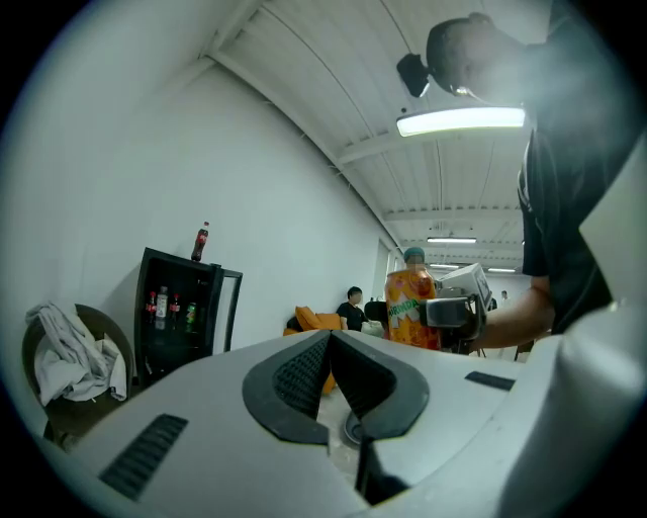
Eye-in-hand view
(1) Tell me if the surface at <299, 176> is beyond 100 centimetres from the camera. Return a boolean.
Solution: true
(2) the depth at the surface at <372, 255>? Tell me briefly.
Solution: 316 centimetres from the camera.
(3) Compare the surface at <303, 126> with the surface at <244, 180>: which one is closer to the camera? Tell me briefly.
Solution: That's the surface at <244, 180>.
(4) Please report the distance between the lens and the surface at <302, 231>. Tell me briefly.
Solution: Its depth is about 166 centimetres.
